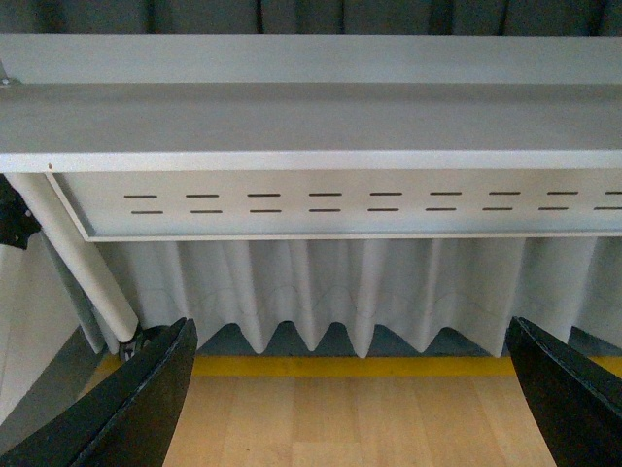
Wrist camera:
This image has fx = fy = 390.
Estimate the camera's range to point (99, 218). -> 55.6 centimetres
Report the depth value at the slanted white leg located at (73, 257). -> 57.5 centimetres
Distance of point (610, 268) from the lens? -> 71.6 centimetres
